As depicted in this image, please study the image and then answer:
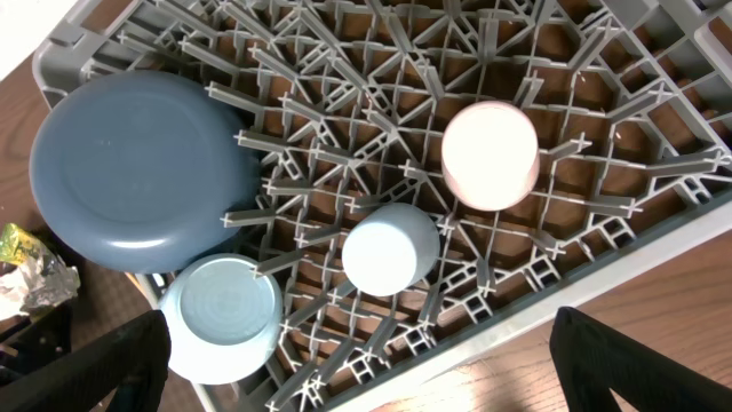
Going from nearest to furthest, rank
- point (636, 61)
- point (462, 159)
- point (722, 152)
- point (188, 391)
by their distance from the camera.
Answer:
point (462, 159), point (722, 152), point (636, 61), point (188, 391)

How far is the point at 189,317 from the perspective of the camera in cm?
30.9

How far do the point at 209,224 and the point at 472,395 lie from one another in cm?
29.7

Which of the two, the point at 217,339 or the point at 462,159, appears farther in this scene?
the point at 217,339

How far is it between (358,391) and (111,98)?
362 millimetres

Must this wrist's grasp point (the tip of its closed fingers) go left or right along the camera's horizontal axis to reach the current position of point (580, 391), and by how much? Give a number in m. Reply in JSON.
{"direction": "right", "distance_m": 0.049}

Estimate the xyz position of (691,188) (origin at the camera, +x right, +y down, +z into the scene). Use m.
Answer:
(0.262, -0.013, 0.293)

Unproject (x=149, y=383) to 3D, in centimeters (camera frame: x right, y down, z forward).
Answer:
(-4.8, 4.0, 8.3)

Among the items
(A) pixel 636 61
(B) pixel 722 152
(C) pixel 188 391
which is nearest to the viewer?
(B) pixel 722 152

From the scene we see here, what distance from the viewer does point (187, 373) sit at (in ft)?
1.037

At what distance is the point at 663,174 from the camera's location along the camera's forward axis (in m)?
0.287

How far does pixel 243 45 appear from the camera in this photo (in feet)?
1.351

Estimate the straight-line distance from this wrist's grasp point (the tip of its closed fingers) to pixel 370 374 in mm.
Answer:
321

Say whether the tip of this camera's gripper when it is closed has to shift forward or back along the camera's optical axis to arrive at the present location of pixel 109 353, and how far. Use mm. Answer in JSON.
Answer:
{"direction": "back", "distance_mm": 23}

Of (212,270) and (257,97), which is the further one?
(257,97)

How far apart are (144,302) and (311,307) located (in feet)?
0.825

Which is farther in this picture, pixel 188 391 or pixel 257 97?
pixel 188 391

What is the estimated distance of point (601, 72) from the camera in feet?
1.022

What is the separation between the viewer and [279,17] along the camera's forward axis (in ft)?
1.314

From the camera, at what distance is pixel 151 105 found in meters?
0.330

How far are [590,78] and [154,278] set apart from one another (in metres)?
0.438

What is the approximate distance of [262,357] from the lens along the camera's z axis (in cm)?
33.9

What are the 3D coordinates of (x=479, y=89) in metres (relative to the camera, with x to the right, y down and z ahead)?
(0.107, -0.104, 0.338)

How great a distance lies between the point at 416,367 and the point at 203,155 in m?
0.281

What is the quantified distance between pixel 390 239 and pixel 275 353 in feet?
0.780

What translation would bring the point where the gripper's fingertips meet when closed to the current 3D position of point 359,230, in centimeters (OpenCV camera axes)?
(-0.2, -1.5, 18.4)

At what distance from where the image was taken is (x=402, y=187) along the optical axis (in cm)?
36.5
